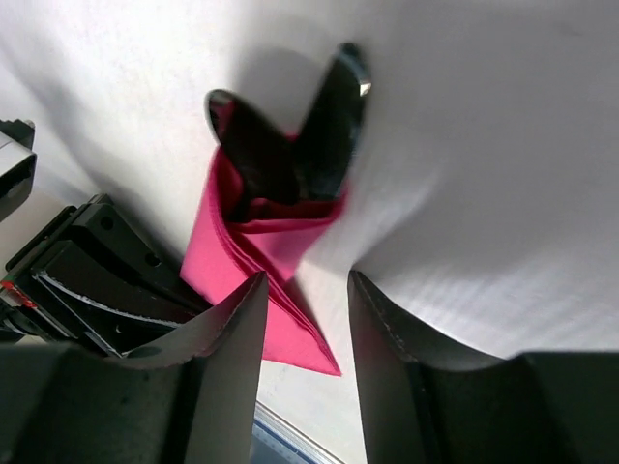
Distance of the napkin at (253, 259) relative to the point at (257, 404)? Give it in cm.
Roughly 27.1 centimeters

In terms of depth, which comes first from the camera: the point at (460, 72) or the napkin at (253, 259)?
The point at (460, 72)

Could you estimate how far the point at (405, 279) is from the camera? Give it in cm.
Roughly 14.1 centimeters

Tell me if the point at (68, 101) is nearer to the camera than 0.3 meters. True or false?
True

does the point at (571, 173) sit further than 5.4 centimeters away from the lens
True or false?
True

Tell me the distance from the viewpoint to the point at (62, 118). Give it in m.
Roughly 0.206 meters

